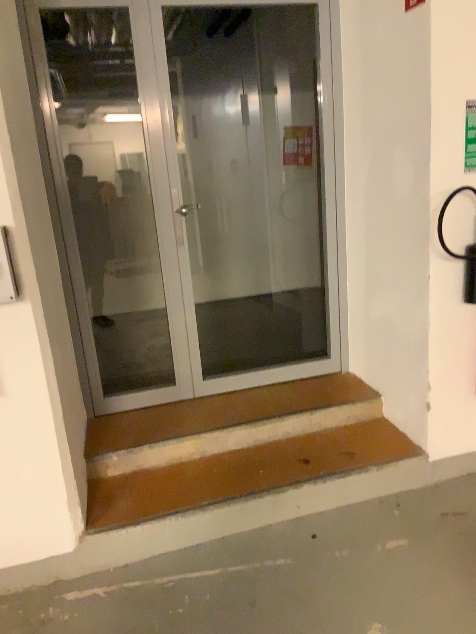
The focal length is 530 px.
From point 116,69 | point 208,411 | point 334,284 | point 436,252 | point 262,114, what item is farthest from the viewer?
point 262,114

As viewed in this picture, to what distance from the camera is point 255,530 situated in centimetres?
227

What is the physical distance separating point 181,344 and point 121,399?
0.44m

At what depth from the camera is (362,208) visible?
2.75 m

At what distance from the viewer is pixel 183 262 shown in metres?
2.78

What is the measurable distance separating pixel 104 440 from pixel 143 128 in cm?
155

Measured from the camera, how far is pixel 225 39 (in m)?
4.62

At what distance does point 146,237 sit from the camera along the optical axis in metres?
4.86

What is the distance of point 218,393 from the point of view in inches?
113

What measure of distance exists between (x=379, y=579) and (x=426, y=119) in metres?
1.80

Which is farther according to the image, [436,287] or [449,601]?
[436,287]

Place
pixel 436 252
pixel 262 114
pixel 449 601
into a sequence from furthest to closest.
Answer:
pixel 262 114 > pixel 436 252 > pixel 449 601

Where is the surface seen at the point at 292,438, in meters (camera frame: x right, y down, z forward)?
(0.28, 0.65, 2.66)

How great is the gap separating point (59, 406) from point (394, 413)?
1663mm

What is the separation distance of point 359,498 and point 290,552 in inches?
18.4

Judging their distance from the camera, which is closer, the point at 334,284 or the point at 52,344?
the point at 52,344

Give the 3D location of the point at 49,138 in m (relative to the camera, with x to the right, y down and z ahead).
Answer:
(-0.87, -0.80, 2.44)

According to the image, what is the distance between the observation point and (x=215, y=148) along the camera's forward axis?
483 cm

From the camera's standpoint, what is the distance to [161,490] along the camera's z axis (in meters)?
2.34

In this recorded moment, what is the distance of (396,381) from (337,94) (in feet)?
4.92

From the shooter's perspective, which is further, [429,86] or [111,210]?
[111,210]

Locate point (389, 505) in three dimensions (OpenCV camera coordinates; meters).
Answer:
(0.69, 0.88, 2.38)

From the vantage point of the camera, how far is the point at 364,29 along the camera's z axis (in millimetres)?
2436
